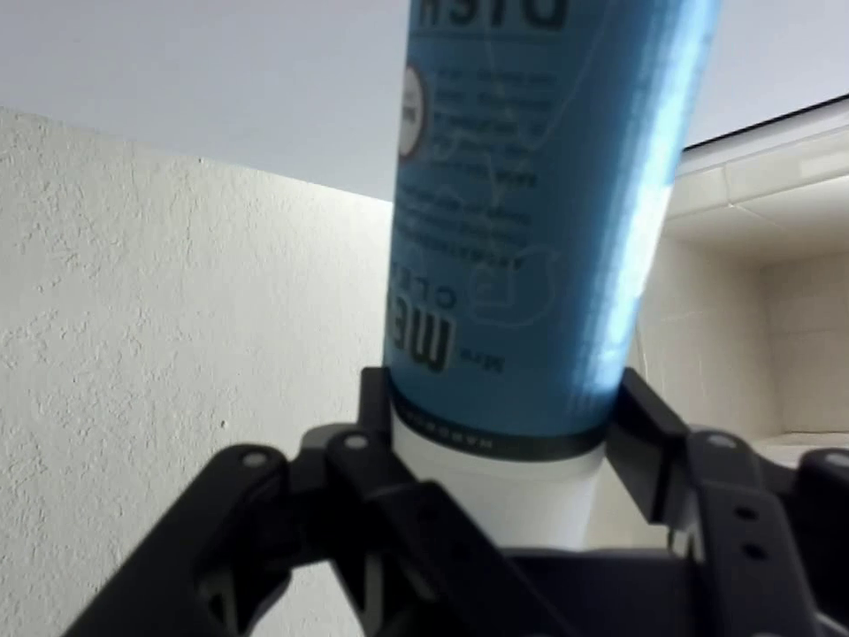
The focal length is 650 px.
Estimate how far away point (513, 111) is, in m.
0.11
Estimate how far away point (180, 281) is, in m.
0.50
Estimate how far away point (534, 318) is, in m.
0.12
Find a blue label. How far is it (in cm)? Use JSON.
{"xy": [550, 82], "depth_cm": 10.9}
